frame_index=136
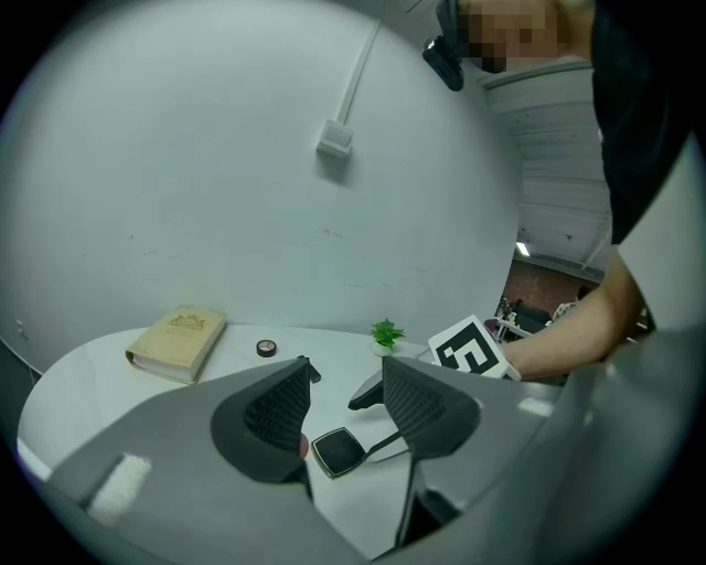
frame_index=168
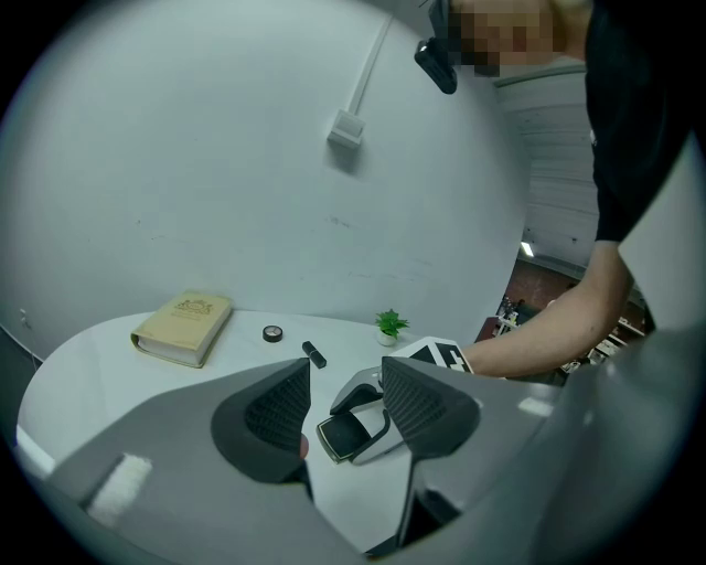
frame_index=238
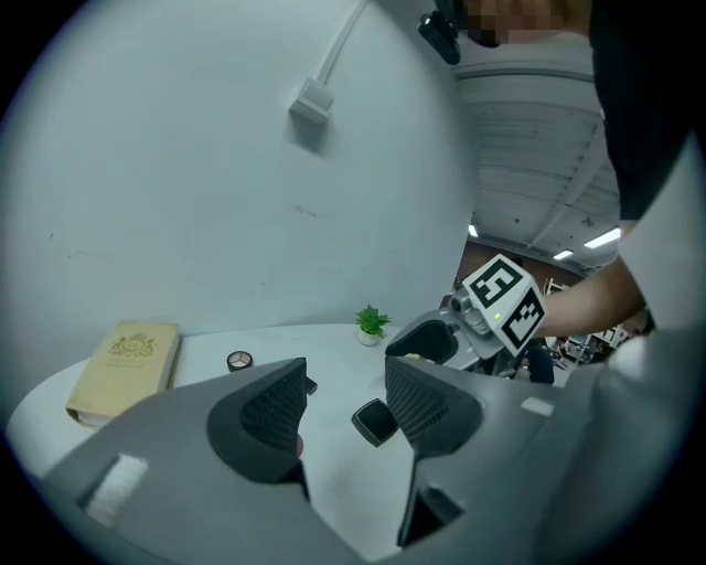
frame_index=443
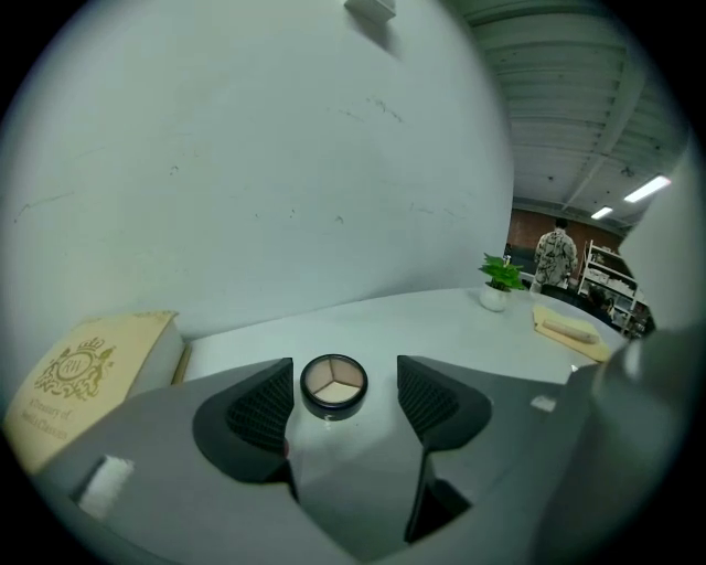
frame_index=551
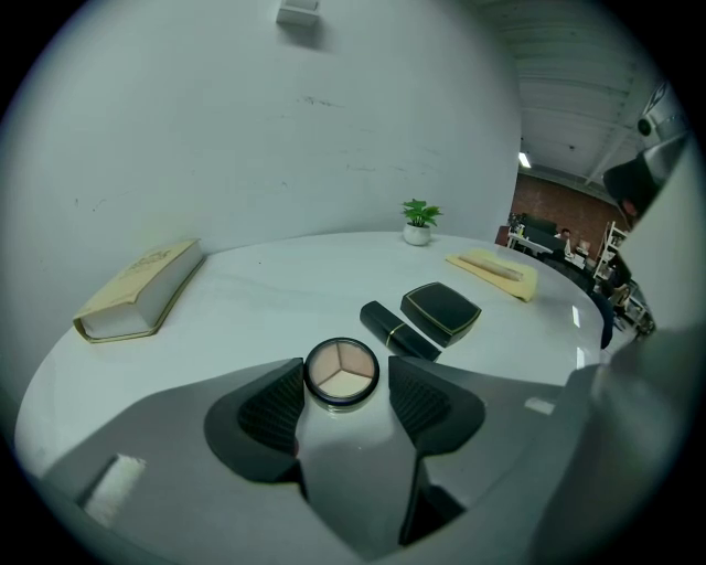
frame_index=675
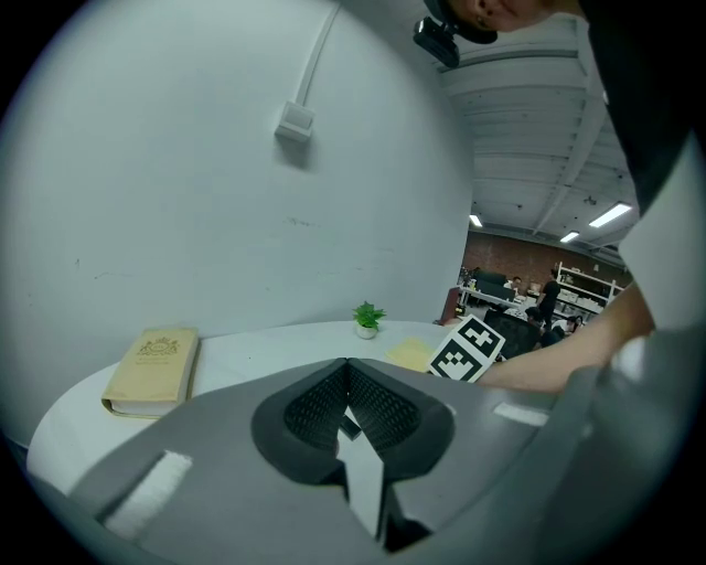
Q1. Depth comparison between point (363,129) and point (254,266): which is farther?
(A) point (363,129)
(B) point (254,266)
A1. (A)

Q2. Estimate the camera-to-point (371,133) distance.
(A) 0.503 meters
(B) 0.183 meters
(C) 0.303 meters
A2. (A)

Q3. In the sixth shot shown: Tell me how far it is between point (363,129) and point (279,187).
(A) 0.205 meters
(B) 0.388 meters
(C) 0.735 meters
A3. (B)

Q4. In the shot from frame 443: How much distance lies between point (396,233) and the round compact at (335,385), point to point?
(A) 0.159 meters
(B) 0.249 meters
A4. (B)

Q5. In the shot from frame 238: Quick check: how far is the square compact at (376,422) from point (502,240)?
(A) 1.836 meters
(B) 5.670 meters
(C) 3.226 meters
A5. (B)

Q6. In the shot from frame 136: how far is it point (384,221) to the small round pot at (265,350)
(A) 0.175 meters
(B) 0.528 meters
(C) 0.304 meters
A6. (B)

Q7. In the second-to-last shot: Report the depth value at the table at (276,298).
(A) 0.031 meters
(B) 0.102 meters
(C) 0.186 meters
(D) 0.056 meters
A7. (C)

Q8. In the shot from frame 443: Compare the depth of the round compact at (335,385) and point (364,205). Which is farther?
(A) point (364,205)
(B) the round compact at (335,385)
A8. (A)

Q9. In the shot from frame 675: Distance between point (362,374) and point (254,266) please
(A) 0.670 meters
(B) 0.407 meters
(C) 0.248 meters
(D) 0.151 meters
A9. (B)

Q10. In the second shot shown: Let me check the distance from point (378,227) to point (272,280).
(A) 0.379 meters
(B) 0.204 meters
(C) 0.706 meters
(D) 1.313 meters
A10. (A)

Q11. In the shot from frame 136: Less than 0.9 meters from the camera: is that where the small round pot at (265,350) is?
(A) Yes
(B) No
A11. (A)

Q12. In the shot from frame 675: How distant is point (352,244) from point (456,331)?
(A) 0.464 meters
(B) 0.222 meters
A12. (A)

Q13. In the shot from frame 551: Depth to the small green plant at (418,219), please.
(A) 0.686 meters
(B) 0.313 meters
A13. (B)

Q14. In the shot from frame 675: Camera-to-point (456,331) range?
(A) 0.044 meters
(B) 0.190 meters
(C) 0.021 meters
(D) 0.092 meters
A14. (B)

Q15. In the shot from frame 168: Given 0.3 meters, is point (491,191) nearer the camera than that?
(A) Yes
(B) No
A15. (B)

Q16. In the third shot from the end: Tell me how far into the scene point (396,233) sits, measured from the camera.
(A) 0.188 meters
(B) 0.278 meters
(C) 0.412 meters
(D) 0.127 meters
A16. (B)

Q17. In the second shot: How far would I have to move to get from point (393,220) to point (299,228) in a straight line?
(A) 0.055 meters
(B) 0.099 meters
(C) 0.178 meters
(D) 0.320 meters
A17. (D)

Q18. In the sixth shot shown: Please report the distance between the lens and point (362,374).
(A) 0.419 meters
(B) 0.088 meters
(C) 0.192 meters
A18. (B)

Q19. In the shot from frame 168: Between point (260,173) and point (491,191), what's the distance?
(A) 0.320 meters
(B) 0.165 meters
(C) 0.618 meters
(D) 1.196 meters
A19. (D)

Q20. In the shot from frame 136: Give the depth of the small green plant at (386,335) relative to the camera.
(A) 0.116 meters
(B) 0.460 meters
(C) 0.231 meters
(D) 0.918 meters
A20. (B)

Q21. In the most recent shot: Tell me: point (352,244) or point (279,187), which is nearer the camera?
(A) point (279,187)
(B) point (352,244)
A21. (A)

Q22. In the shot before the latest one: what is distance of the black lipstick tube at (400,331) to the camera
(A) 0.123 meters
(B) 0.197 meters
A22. (A)

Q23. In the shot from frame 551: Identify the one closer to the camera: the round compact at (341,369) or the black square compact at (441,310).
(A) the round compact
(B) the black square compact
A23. (A)

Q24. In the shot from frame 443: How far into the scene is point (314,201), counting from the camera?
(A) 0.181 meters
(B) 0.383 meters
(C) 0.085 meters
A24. (A)

